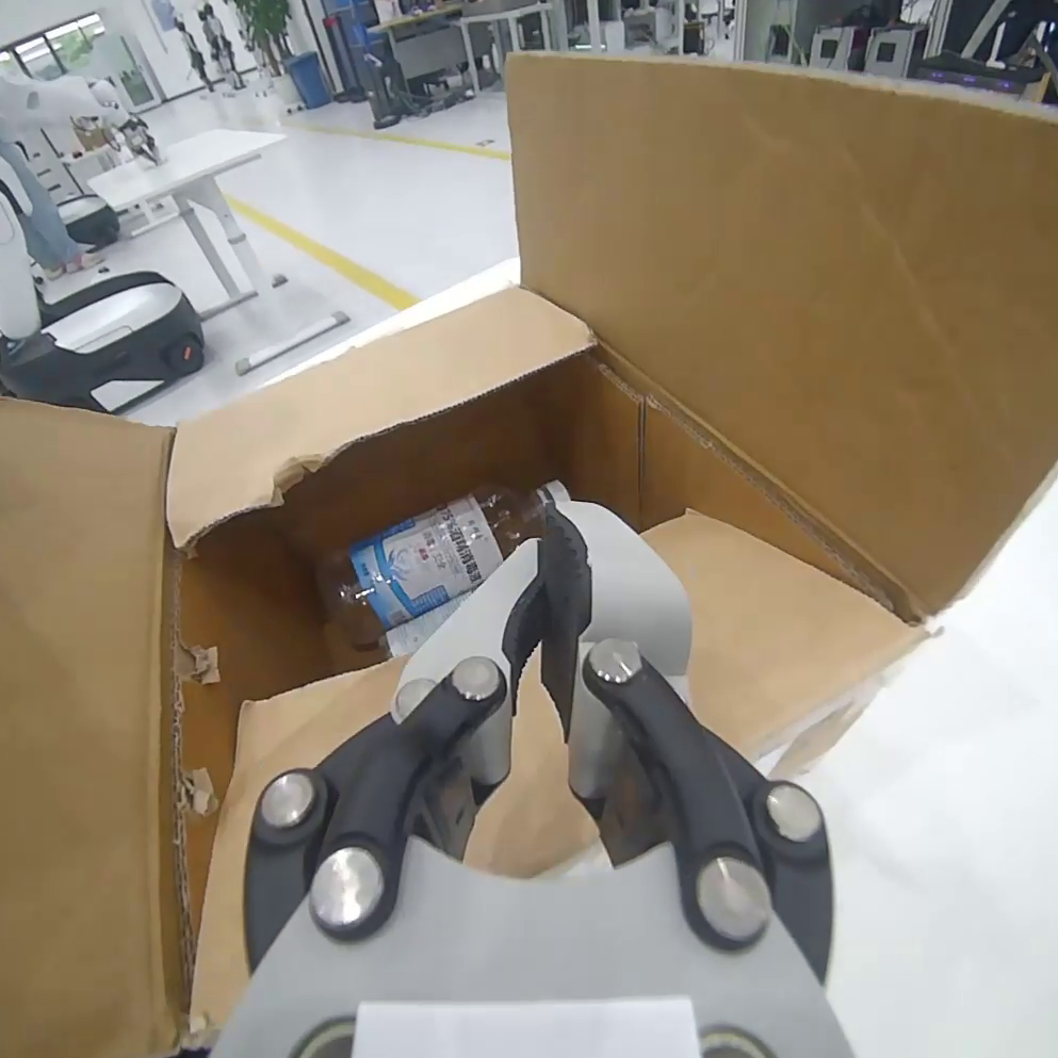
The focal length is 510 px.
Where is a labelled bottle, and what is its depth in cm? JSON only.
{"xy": [403, 572], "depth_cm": 33.2}
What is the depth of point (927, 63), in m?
1.788
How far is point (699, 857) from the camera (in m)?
0.060
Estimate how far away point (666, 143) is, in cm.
17.1
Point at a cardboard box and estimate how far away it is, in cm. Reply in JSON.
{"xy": [866, 404], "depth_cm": 14.8}
